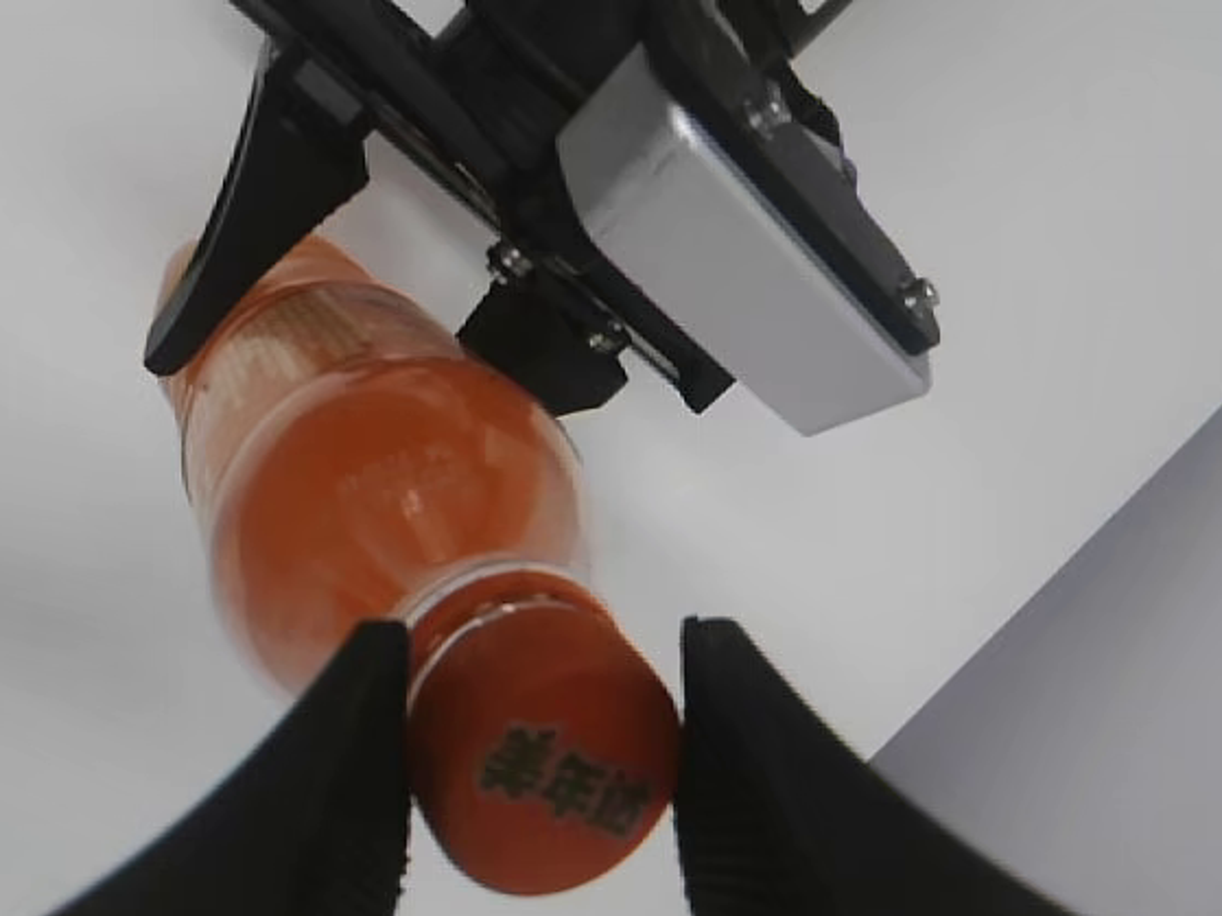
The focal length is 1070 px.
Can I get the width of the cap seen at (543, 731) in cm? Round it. 3 cm
